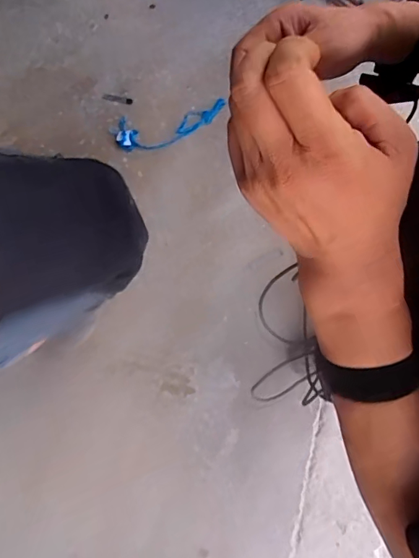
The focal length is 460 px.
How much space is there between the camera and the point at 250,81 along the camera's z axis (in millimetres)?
199

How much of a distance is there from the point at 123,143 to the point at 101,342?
65.3 centimetres

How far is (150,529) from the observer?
4.774 feet

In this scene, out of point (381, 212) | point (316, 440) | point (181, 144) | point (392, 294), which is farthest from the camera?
point (181, 144)

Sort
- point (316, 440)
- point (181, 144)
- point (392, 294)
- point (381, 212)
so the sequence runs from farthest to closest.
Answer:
1. point (181, 144)
2. point (316, 440)
3. point (392, 294)
4. point (381, 212)

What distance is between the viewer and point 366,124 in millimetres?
221

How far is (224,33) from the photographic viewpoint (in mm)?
1547

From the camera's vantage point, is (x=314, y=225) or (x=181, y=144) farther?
(x=181, y=144)

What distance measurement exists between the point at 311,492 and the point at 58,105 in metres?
1.484

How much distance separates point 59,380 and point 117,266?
0.488 m

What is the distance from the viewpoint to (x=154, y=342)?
1.498 m

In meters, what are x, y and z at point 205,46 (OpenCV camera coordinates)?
(-0.012, -0.858, 1.551)

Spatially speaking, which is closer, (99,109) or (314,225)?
(314,225)

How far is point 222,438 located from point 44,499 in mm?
516

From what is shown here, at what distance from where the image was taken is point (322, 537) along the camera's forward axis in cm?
137.4

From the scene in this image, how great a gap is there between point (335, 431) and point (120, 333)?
69.5cm

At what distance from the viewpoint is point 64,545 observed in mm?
1483

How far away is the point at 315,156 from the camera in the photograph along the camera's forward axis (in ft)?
0.663

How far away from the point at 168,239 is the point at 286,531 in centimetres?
89.1

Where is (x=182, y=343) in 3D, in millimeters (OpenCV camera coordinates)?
(-69, 172, 1488)

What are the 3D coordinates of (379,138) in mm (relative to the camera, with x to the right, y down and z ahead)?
(89, -74, 220)

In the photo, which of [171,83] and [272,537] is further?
[171,83]

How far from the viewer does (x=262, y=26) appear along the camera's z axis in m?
0.351
